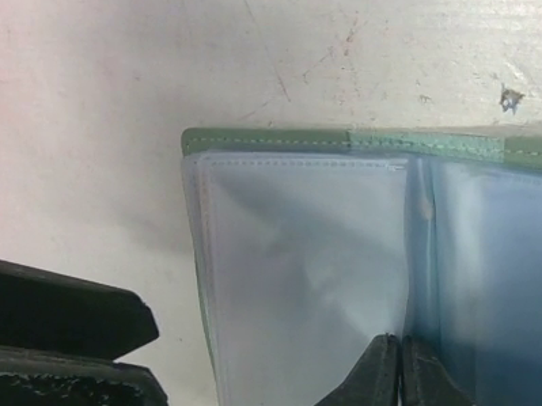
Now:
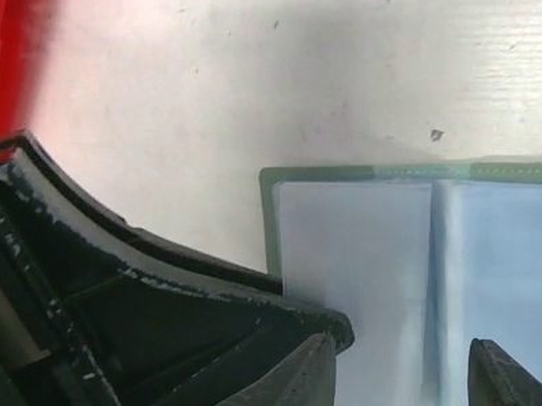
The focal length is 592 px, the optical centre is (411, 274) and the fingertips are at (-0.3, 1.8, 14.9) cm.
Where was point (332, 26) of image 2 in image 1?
out of view
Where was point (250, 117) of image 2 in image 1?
[201, 50]
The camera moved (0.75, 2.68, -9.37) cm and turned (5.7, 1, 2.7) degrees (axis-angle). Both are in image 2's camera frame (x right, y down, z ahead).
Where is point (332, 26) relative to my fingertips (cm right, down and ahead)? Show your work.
Match in image 1: out of view, so can't triangulate
Depth by eye ≈ 22.8 cm
Right of the camera = (x - centre x) · depth / focal length = (332 - 411) · 22.8 / 592 = -3.0 cm
Down from the camera = (y - centre y) · depth / focal length = (26 - 274) · 22.8 / 592 = -9.6 cm
Offset = (right, down, depth) - fingertips = (-3.0, -9.6, 22.8) - (-0.3, 1.8, 14.9) = (-2.7, -11.4, 7.9) cm
Between the fingers? no
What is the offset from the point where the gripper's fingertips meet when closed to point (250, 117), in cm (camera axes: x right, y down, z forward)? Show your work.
Match in image 1: (201, 50)
Lens distortion: small
Without the rotation = (201, 50) rotated by (-5.7, -1, -2.7) degrees = (187, 124)
Parallax in x = 187 - 250 = -63 px
Pixels from centre = 187 - 411 = -224 px
Depth = (focal length · move right - pixels from centre · move ahead) / parallax = (592 · 0.75 - (-224) · (-9.37)) / (-63) = (444 - 2098.88) / (-63) = -1654.88 / (-63) = 26.3 cm
Right of the camera = (x - centre x) · depth / focal length = (250 - 411) · 26.3 / 592 = -7.2 cm
Down from the camera = (y - centre y) · depth / focal length = (117 - 274) · 26.3 / 592 = -7.0 cm
Offset = (right, down, depth) - fingertips = (-7.2, -7.0, 26.3) - (-0.3, 1.8, 14.9) = (-6.9, -8.8, 11.4) cm
Between the fingers? no
